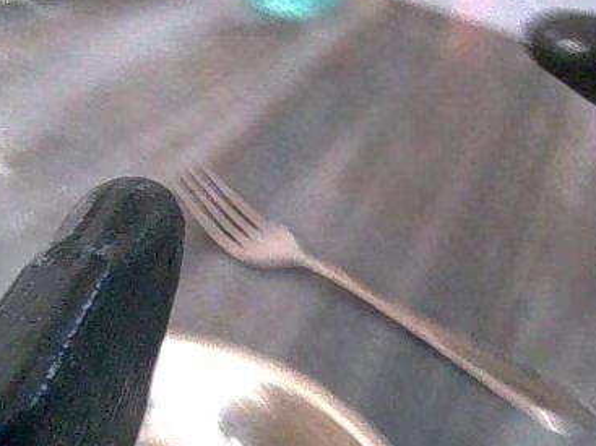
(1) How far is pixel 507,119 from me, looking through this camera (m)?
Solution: It's 0.345 meters away.
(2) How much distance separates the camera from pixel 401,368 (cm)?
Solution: The depth is 22.1 centimeters.
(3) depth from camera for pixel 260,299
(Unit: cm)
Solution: I'd estimate 24.2 centimeters.
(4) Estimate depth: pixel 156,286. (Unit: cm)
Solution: Its depth is about 9.0 centimeters.
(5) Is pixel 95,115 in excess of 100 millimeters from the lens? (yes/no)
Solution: yes
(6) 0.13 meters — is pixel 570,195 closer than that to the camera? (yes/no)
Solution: no
